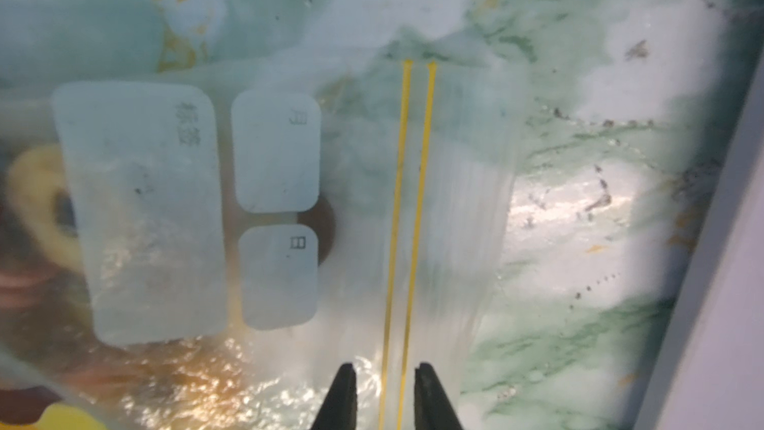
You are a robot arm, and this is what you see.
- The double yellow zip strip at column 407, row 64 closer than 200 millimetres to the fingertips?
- yes
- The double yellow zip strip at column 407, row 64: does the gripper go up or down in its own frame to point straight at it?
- up
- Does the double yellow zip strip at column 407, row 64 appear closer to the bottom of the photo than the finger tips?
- no
